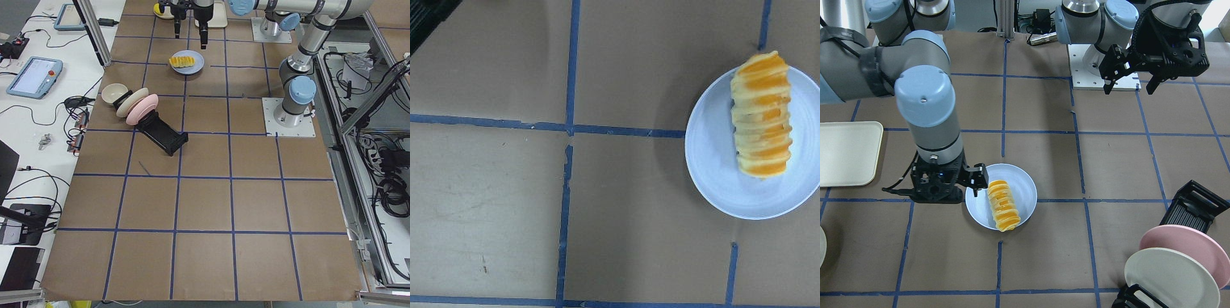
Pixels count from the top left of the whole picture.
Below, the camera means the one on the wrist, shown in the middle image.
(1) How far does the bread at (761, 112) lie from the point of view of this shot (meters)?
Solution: 0.439
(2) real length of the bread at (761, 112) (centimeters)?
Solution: 14.8
